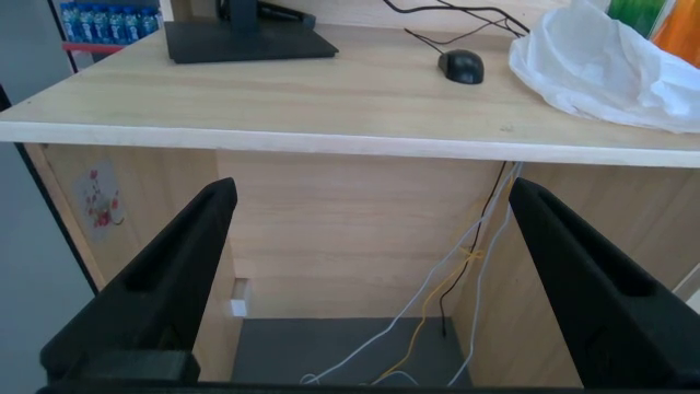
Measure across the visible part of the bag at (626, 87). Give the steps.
Physical size: about 21.9 cm
Edge pixels: (537, 25), (690, 133)
Size in the image = sqrt((690 - 537)^2 + (133 - 25)^2) = 187 px
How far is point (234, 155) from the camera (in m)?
0.84
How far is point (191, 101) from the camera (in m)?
0.35
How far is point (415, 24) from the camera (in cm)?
70.3
